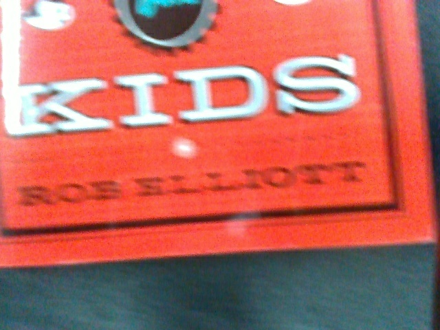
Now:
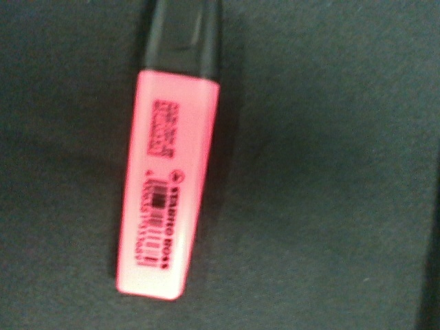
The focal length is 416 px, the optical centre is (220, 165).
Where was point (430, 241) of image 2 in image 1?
out of view
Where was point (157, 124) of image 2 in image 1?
out of view
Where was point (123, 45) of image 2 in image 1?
out of view
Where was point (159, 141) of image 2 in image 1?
out of view
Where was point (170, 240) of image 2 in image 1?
out of view
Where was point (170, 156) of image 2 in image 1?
out of view
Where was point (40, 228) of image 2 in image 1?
out of view
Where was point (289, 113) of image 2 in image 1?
out of view
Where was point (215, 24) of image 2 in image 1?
out of view
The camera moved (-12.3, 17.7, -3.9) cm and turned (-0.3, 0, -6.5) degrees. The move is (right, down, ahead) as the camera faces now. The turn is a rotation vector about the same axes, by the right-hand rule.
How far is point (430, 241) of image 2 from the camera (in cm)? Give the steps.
In image 1: out of view, so can't triangulate
Depth by eye ≈ 14.9 cm
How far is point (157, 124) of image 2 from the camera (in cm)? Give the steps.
In image 1: out of view, so can't triangulate
Depth by eye ≈ 13.7 cm
